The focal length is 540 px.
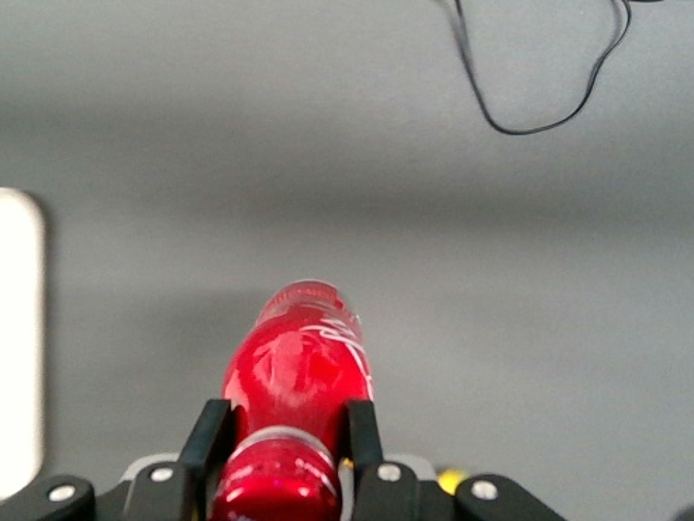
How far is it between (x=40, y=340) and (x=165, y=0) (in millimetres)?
309

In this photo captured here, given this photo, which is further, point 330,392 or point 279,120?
point 279,120

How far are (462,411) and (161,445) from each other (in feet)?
0.86

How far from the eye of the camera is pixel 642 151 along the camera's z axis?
0.47 meters

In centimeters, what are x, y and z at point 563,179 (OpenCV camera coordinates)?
(18.4, -6.9, 47.0)

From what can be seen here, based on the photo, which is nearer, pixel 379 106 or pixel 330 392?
pixel 330 392

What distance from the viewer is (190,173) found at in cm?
45.2

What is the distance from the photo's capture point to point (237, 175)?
17.88 inches

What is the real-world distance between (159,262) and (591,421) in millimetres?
399

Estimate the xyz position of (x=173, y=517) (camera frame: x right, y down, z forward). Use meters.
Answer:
(-0.031, 0.045, 0.095)

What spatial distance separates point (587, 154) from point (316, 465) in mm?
432

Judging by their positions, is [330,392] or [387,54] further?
[387,54]

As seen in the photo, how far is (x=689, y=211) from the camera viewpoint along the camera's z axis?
0.48 m

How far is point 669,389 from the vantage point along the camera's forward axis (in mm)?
489

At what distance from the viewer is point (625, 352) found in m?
0.48

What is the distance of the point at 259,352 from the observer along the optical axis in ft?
0.53

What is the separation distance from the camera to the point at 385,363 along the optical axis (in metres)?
0.47

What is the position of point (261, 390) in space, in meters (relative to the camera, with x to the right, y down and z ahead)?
(-0.024, 0.035, 0.148)

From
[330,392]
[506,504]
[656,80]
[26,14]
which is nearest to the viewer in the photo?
[506,504]

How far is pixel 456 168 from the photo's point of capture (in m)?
0.46

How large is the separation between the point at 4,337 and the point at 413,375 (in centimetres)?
35.4

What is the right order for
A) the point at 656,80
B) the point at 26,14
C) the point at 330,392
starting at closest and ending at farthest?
1. the point at 330,392
2. the point at 26,14
3. the point at 656,80

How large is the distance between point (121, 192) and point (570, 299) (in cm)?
39.6
